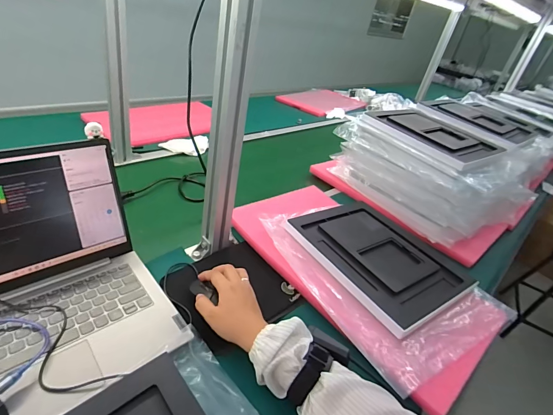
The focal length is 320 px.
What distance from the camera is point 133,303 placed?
491 millimetres

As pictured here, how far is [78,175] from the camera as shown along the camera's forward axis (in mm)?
504

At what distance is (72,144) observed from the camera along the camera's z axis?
0.487 metres

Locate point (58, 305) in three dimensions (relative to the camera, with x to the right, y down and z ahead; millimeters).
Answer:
(-315, 141, 459)

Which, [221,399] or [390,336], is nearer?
[221,399]

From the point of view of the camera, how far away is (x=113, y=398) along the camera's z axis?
37.0 centimetres

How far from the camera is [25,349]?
15.81 inches

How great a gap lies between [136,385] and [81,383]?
0.227ft

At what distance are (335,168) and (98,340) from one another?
747mm

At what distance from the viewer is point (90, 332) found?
43.9 centimetres

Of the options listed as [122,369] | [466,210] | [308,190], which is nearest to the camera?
[122,369]

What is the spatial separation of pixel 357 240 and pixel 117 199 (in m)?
0.478

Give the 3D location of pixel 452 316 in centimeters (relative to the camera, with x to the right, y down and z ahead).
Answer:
(30.0, 18.5, 58.1)

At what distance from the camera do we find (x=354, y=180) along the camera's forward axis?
3.063 ft

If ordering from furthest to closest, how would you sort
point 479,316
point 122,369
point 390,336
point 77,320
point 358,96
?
point 358,96
point 479,316
point 390,336
point 77,320
point 122,369

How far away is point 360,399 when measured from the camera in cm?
38.5

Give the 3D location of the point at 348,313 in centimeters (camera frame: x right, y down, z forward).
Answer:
(11.7, 17.2, 54.8)

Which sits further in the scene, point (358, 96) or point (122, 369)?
point (358, 96)

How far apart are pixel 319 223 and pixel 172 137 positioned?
63.4 centimetres

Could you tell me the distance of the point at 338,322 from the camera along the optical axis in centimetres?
53.9

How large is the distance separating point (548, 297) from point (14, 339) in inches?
63.91

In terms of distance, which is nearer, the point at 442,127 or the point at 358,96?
the point at 442,127

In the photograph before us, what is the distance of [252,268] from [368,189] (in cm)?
43.9
